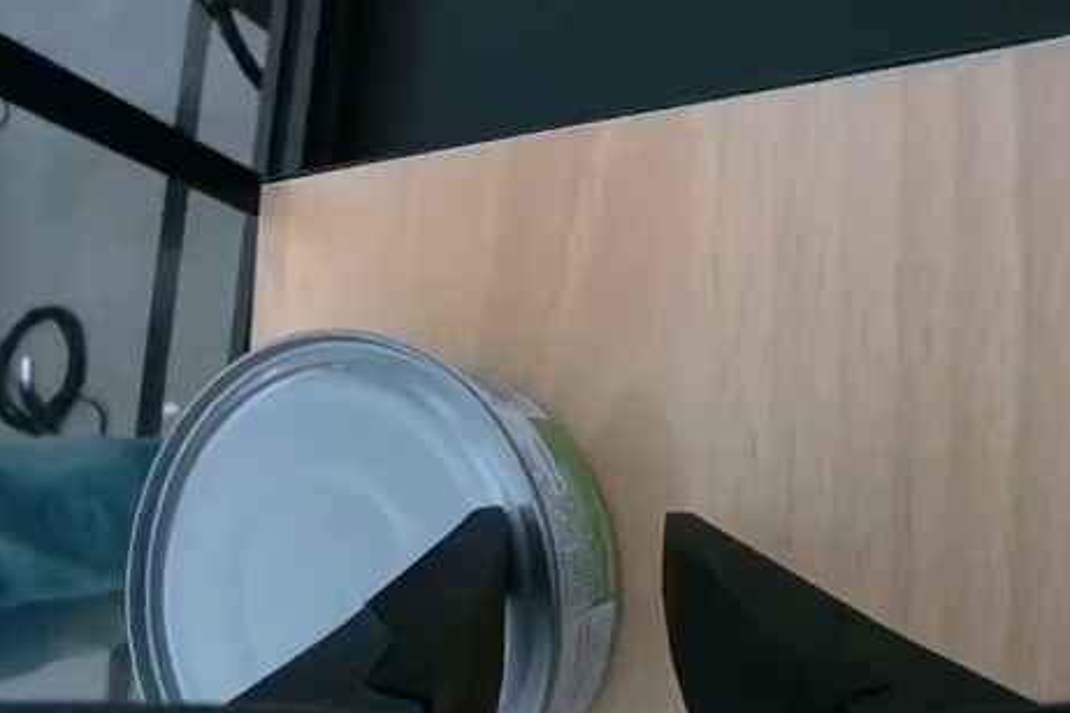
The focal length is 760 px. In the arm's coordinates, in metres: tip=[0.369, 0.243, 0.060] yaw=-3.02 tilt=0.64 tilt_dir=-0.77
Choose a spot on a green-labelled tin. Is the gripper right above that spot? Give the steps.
Green-labelled tin: pixel (358, 563)
Going straight down, the gripper lands at: (626, 547)
Error right in the image ≈ -0.036 m
Error up in the image ≈ -0.002 m
Image right, in the arm's axes = (cos(yaw), sin(yaw)) = (cos(-3.02), sin(-3.02)) = (-0.993, -0.121)
Image up, in the arm's axes = (-sin(yaw), cos(yaw)) = (0.121, -0.993)
Move = error right × image right + error up × image up = -0.036 × (-0.993, -0.121) + (-0.002) × (0.121, -0.993) = (0.036, 0.006) m
Target = tip + move = (0.369, 0.243) + (0.036, 0.006) = (0.405, 0.249) m
Length of the move = √(0.036² + 0.006²) = 0.036 m
Lined up (within 0.02 m)? 0.036 ≥ 0.02, so no
